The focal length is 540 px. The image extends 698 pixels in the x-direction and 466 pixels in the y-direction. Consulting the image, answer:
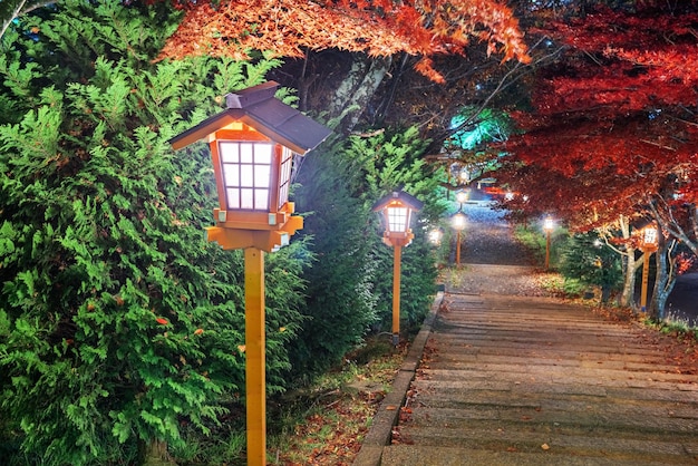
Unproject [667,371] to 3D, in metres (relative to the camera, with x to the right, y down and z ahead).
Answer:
(5.42, 2.36, 9.13)

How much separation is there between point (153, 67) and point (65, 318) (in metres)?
2.50

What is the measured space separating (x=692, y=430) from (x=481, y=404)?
2379 mm

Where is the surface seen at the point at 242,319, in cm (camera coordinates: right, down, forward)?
(-107, 87, 541)

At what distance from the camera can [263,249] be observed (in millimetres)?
3980

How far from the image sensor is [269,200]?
3904 millimetres

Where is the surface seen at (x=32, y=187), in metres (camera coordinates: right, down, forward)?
(-2.58, -0.37, 4.38)

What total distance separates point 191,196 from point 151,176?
1.61 ft

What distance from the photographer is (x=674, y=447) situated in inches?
219

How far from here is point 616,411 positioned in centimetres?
675

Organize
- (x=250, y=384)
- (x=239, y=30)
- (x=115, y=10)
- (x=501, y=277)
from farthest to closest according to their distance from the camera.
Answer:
1. (x=501, y=277)
2. (x=239, y=30)
3. (x=115, y=10)
4. (x=250, y=384)

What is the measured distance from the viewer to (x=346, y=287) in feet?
26.0

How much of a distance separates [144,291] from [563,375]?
22.0ft

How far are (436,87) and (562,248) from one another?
60.9ft

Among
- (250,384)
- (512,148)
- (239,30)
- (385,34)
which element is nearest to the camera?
(250,384)

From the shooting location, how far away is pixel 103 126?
4.61m

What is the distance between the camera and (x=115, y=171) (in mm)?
4680

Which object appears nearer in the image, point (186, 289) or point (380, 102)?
point (186, 289)

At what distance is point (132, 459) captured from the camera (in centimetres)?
531

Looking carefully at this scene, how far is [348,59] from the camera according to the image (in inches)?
426

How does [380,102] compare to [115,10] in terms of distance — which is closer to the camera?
[115,10]

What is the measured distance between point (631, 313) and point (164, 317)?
53.5 feet

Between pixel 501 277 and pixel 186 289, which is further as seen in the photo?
pixel 501 277
